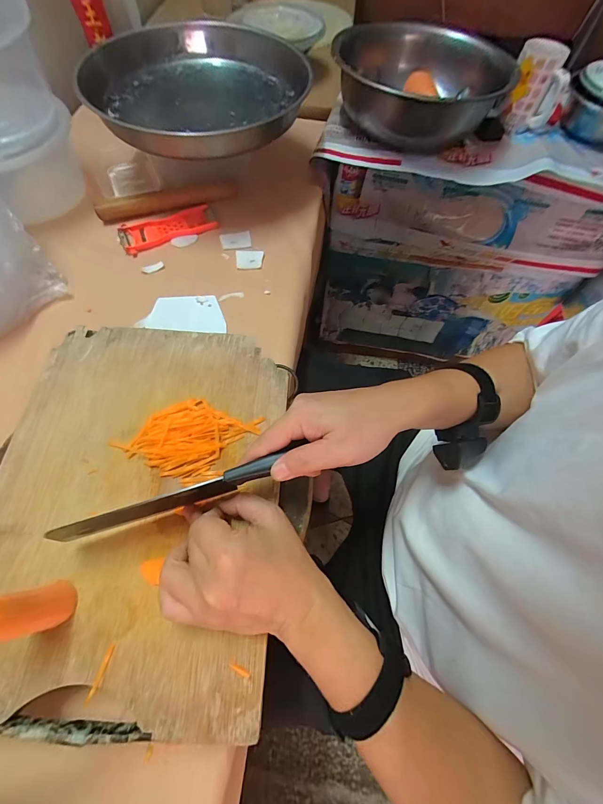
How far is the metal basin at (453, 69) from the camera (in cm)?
67.2
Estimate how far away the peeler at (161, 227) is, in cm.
59.7
